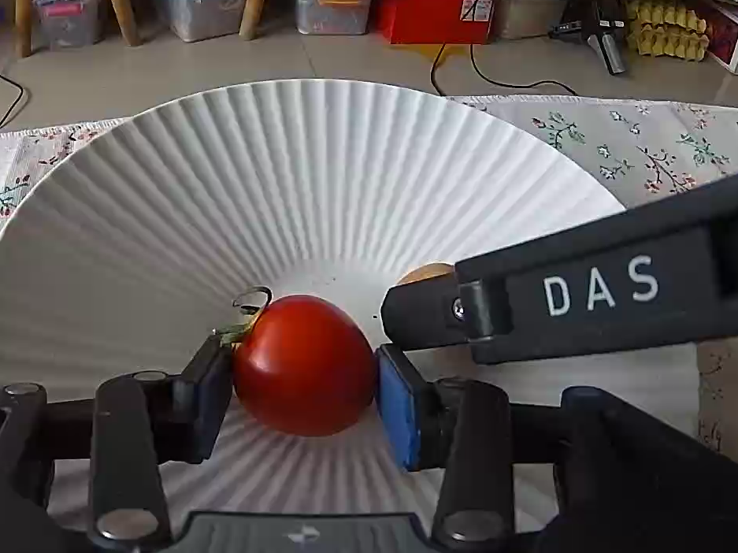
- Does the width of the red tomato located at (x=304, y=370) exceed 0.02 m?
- yes
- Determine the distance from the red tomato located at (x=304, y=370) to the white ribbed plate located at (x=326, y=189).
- roughly 0.090 m
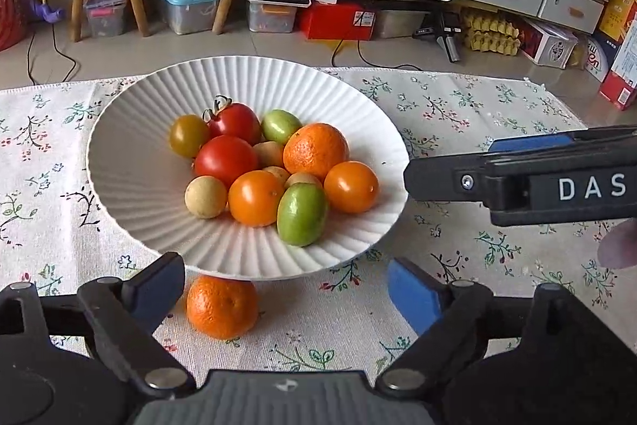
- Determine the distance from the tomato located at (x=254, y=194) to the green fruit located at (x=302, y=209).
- roughly 0.030 m
